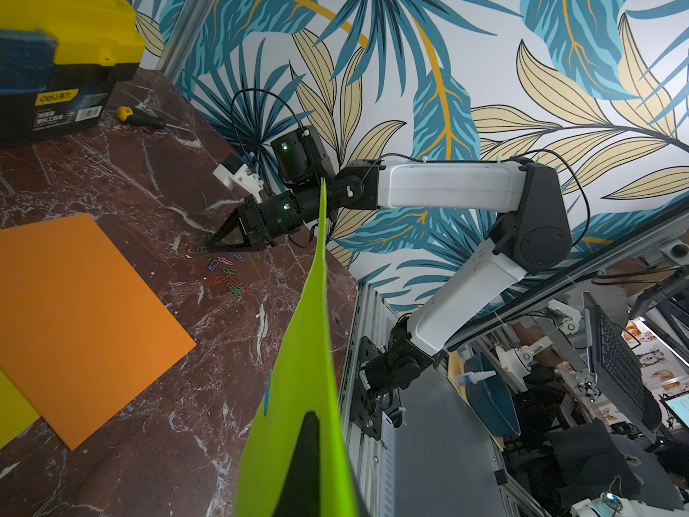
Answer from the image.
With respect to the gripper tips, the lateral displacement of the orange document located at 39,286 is 283 millimeters to the left.
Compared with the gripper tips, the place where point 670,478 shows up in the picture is lower.
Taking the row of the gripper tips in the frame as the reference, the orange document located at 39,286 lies above it.
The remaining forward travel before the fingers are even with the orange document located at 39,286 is 187 millimeters.
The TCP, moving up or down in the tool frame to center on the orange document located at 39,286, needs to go 69 millimeters down.
